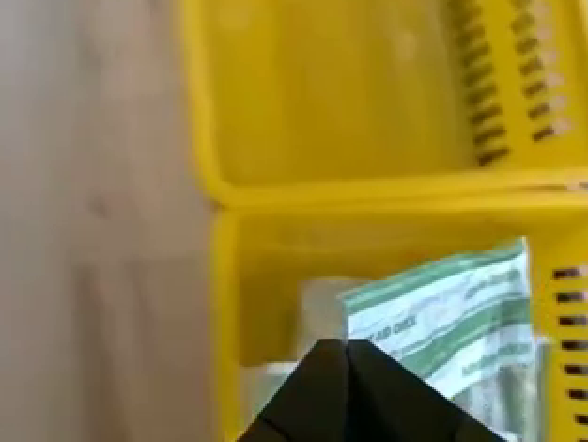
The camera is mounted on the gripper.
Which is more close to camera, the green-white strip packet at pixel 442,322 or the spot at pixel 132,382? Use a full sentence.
In the comparison between the green-white strip packet at pixel 442,322 and the spot at pixel 132,382, the closer to the camera is the green-white strip packet at pixel 442,322.

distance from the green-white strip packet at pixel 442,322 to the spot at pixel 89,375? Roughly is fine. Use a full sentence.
Measured point to point, the green-white strip packet at pixel 442,322 and the spot at pixel 89,375 are 10 cm apart.

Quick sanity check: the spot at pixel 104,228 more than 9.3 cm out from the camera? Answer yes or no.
yes

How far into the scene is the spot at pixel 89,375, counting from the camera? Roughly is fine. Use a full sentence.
From where the picture was taken, the spot at pixel 89,375 is about 17 cm away.

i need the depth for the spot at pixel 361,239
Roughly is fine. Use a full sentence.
The estimated depth of the spot at pixel 361,239 from the camera is 16 cm.

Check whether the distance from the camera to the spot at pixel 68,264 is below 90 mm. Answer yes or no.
no

